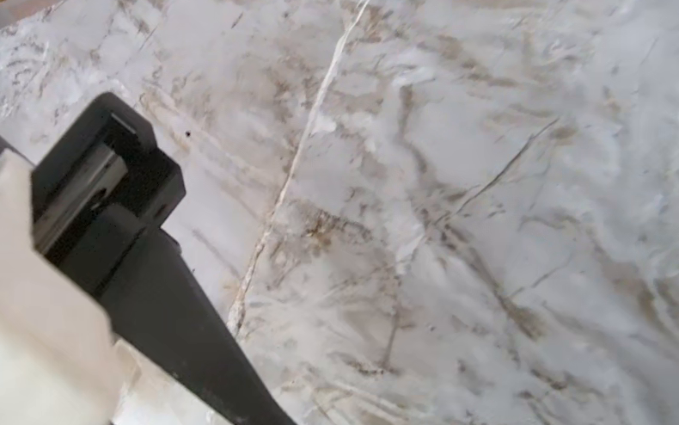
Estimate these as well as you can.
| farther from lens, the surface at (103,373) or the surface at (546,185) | The surface at (546,185). |
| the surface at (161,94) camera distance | 45.6 cm. |
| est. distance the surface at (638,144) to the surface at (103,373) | 40.0 cm. |
